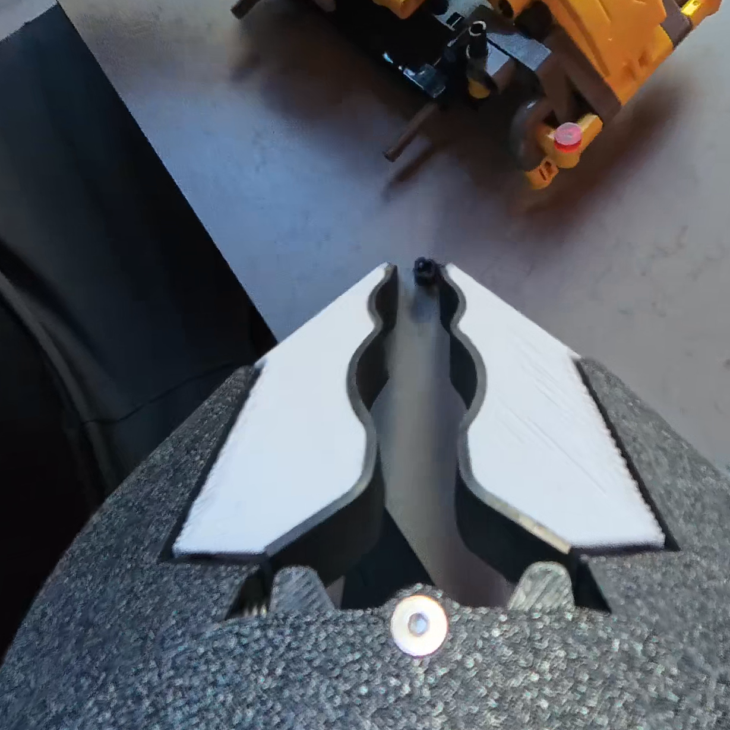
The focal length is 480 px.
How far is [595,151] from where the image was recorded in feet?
0.478

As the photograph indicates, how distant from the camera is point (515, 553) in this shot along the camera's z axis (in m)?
0.070

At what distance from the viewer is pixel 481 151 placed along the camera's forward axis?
0.153 meters

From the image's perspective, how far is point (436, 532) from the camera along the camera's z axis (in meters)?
0.141

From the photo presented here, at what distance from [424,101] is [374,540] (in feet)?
0.478

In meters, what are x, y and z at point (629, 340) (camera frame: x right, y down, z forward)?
(0.082, -0.008, 0.136)

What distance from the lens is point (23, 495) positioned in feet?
0.724

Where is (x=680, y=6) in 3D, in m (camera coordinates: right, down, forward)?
(0.097, -0.109, 0.124)

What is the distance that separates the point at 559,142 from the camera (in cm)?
12.6

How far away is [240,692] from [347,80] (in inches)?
6.95

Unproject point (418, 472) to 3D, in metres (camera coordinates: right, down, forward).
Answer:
(0.018, 0.031, 0.144)

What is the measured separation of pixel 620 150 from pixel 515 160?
0.041 metres

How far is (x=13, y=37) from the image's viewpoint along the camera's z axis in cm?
30.7

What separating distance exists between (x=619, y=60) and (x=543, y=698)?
0.149 metres

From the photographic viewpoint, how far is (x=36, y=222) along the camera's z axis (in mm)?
272

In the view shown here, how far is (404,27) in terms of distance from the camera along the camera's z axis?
0.485 feet
